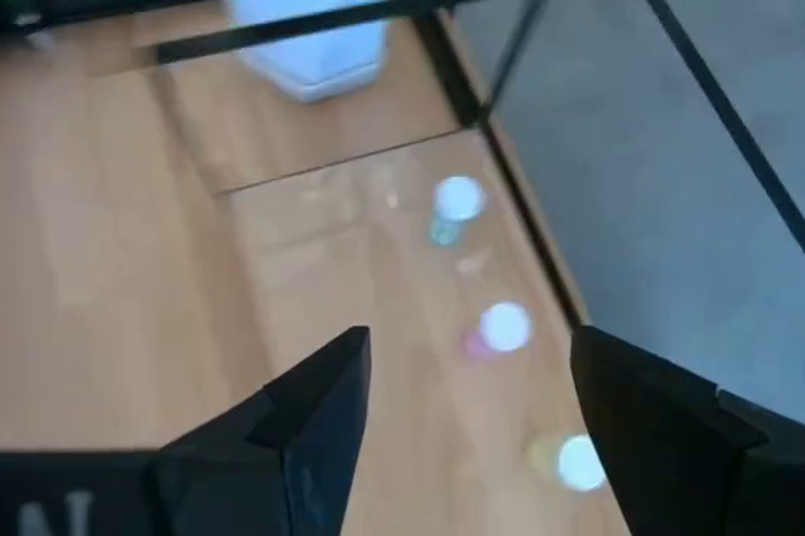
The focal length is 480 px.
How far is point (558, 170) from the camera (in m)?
1.399
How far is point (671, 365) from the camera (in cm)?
8.2
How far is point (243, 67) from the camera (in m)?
0.418
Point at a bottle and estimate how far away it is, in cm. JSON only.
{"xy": [458, 194], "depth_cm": 28.8}
